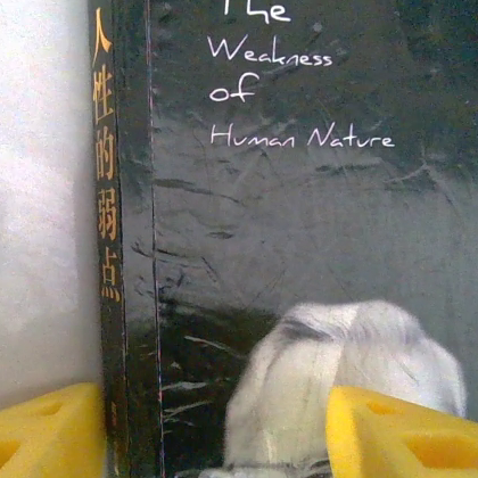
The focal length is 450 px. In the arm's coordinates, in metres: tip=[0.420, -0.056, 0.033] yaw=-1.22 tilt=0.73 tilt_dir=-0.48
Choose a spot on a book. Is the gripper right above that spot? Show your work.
Book: pixel (332, 151)
Going straight down, the gripper lands at: (216, 407)
Offset right in the picture ≈ 0.021 m
Offset up in the picture ≈ 0.053 m
Picture right, in the arm's axes = (cos(yaw), sin(yaw)) = (cos(-1.22), sin(-1.22)) = (0.344, -0.939)
Picture up, in the arm's axes = (-sin(yaw), cos(yaw)) = (0.939, 0.344)
Move = offset right · picture right + offset up · picture up = 0.021 · (0.344, -0.939) + 0.053 · (0.939, 0.344) = (0.057, -0.001) m
Goal = tip + move = (0.420, -0.056) + (0.057, -0.001) = (0.477, -0.057) m
Length of the move = √(0.057² + (-0.001)²) = 0.057 m
Lined up (within 0.02 m)? 0.057 ≥ 0.02, so no
